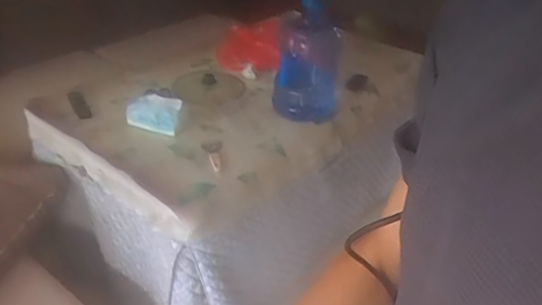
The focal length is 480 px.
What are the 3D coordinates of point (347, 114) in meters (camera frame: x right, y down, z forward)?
(0.271, -0.136, 1.680)

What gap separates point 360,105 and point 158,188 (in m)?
0.87

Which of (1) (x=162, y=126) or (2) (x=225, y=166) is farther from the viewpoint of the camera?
(1) (x=162, y=126)

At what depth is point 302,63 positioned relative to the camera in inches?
56.20

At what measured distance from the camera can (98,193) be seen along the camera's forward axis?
4.582ft

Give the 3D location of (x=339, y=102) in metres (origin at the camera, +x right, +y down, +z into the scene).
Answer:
(0.240, -0.173, 1.650)

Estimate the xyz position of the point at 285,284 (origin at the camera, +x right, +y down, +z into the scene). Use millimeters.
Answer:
(48, 440, 1597)

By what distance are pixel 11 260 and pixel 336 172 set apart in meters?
1.05

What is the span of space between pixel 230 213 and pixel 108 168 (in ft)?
1.16

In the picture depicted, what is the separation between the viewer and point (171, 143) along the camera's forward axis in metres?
1.42

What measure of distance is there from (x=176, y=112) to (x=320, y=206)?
604 millimetres

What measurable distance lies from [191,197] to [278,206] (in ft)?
1.18

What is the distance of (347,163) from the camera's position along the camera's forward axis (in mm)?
1739

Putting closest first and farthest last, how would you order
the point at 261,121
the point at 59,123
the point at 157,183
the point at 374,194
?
the point at 157,183, the point at 59,123, the point at 261,121, the point at 374,194

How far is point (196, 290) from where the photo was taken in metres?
1.31

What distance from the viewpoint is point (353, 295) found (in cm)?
43.5

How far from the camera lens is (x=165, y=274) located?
49.57 inches

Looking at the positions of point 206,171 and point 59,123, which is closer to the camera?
point 206,171

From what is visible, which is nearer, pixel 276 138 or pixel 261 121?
pixel 276 138

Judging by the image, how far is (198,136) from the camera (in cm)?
145.1

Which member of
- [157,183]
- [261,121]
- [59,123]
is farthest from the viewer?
[261,121]

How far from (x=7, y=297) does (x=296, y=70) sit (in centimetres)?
99.8

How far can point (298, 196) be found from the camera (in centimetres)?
155.6
